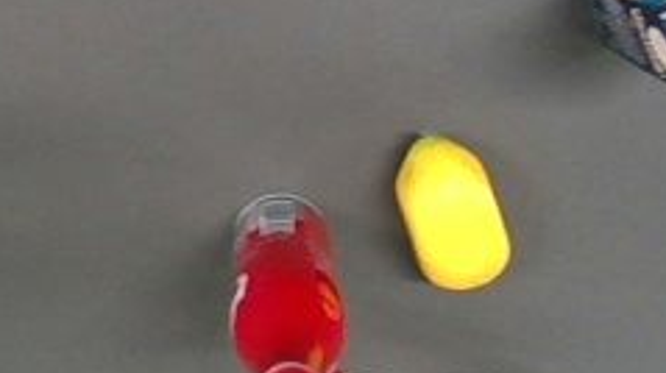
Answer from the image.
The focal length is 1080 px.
Roughly how long would you say the yellow lemon is? Use cm. 8.1
